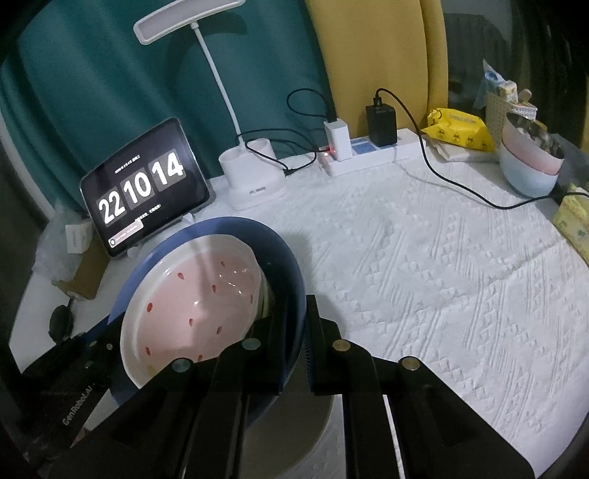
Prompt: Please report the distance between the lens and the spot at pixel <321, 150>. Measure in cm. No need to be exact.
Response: 37 cm

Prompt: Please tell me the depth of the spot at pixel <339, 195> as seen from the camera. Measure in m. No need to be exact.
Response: 0.32 m

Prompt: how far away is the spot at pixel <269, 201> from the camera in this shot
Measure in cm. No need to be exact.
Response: 35 cm

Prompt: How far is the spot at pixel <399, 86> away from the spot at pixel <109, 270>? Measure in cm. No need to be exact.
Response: 64 cm

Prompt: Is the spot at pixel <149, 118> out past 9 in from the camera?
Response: Yes

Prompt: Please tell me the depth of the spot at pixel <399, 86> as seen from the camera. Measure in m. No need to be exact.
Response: 0.29 m

